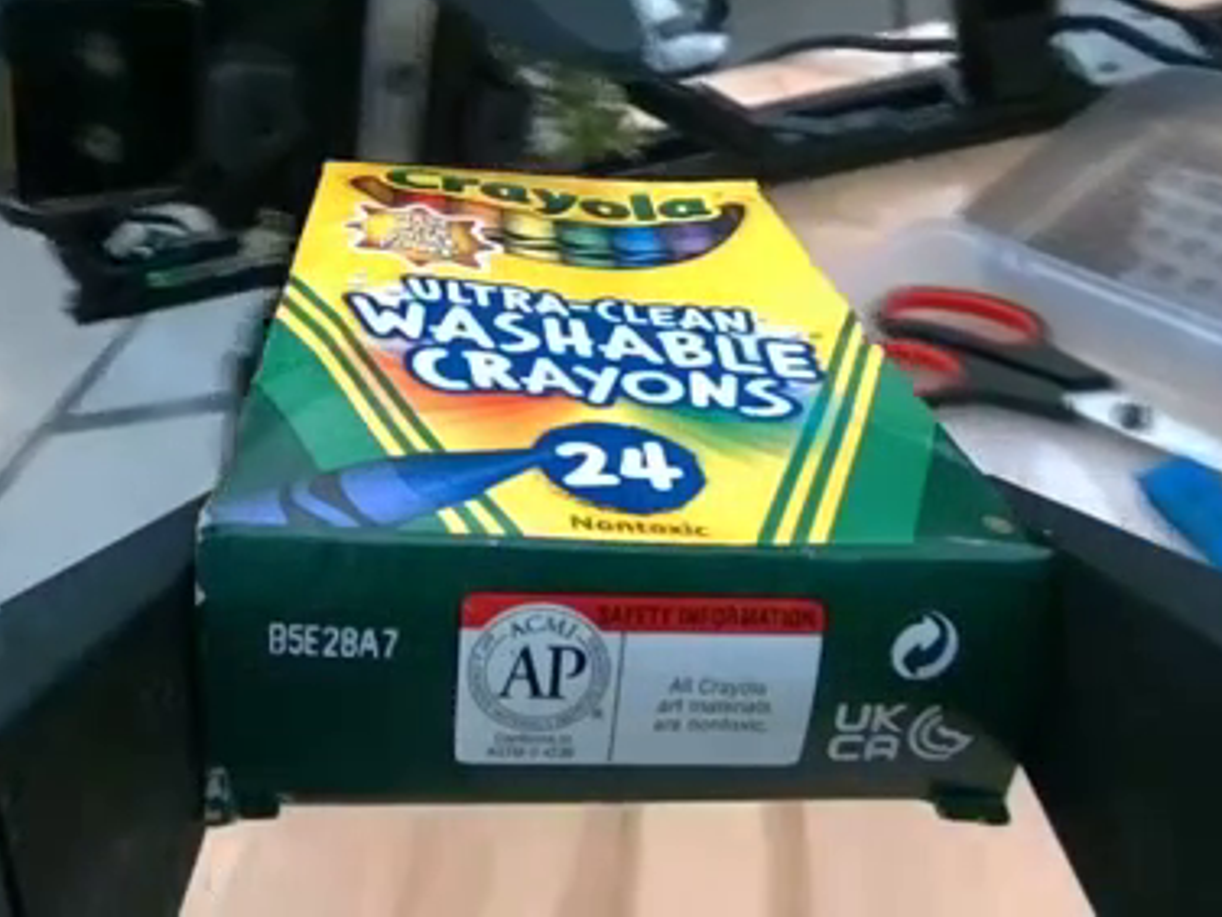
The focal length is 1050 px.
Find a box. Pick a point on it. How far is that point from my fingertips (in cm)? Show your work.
Where the fingertips would meet: pixel (603, 516), depth: about 10.9 cm
Box: pixel (576, 528), depth: about 8.5 cm
Ahead = object depth - fingertip depth = 8.5 - 10.9 = -2.4 cm
Right of the fingertips: about -0.4 cm
Down from the fingertips: about -0.3 cm
Distance = sqrt(ahead^2 + right^2 + down^2) = sqrt((-2.4)^2 + (-0.4)^2 + (-0.3)^2) = 2.5 cm
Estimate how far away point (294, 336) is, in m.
0.11
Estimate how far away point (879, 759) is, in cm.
8.8
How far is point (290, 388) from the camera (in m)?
0.10
